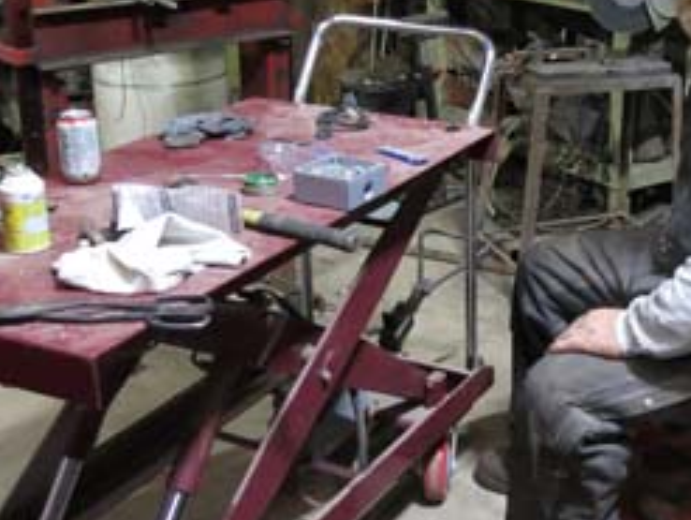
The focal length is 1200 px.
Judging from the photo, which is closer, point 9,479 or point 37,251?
point 37,251

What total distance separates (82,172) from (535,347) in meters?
0.94

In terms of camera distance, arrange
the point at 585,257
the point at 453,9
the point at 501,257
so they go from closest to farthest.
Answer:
1. the point at 585,257
2. the point at 501,257
3. the point at 453,9

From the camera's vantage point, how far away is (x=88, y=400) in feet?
4.94

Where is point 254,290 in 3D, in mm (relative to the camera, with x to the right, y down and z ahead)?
(-162, 54, 2225)

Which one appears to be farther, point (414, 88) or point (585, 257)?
point (414, 88)

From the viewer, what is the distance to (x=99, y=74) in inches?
151

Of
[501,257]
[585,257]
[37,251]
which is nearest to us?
[37,251]

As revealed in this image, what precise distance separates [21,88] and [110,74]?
1054 millimetres

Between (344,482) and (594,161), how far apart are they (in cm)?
187

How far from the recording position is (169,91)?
3850 millimetres

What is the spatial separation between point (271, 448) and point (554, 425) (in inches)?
18.2

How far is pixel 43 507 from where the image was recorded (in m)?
2.12

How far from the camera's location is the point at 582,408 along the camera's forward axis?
1960mm

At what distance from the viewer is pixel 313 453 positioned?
2.46 metres

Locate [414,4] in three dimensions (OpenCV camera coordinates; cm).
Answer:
(30, -111, 518)

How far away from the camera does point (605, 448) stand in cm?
196

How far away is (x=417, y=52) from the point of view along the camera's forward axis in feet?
15.5

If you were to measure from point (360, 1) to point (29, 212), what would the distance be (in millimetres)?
3905

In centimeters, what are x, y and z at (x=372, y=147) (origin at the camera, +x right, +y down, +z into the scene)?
(5, -22, 230)

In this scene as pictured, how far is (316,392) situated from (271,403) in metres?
1.01

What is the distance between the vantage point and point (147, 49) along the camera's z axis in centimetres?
292
